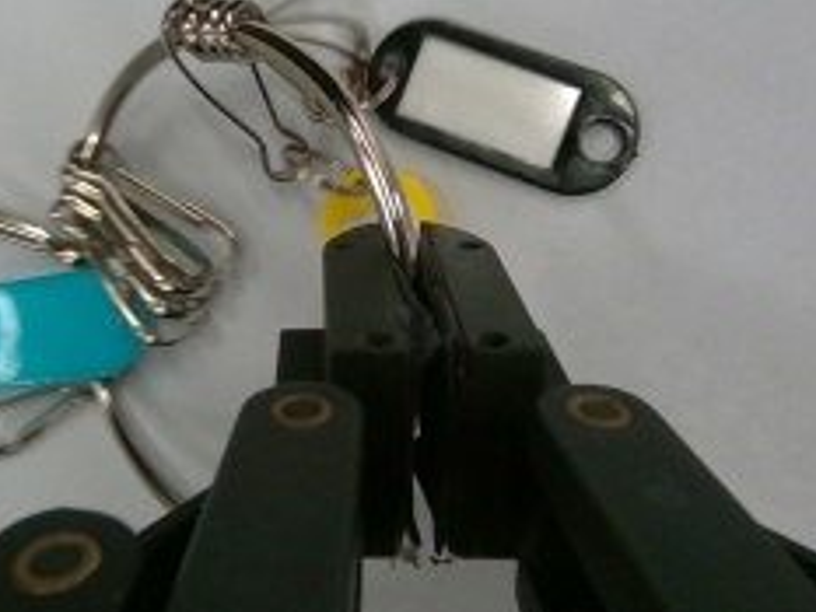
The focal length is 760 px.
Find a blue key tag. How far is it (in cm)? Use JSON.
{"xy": [33, 333], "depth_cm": 14.6}
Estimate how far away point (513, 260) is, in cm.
13.7
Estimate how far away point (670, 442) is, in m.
0.07
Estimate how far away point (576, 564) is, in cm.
6.5
